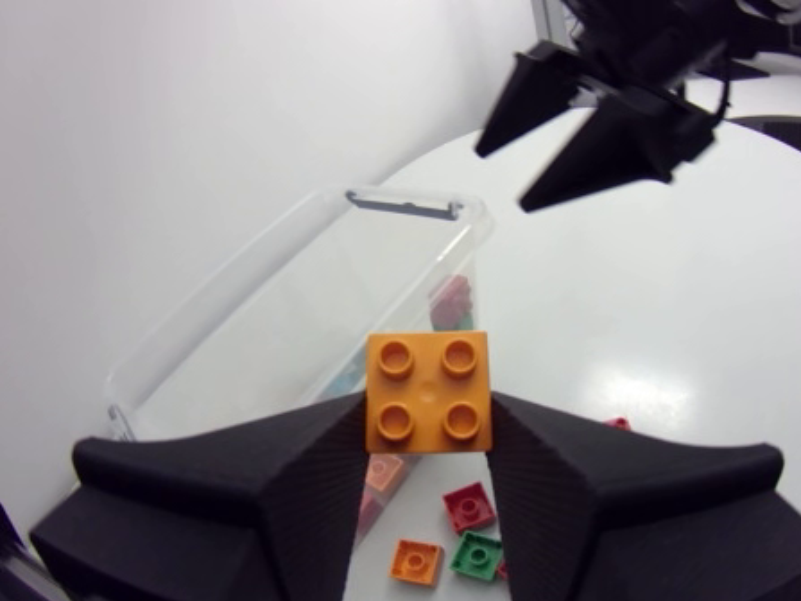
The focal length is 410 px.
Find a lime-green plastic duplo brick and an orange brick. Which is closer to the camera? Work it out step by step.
Lime-green plastic duplo brick: pixel (482, 549), depth ≈ 24.2 cm
Orange brick: pixel (427, 377), depth ≈ 10.1 cm
Comparison: 10.1 < 24.2
Closer: orange brick
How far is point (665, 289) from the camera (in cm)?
39.9
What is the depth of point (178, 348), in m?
0.281
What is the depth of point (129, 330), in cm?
45.7
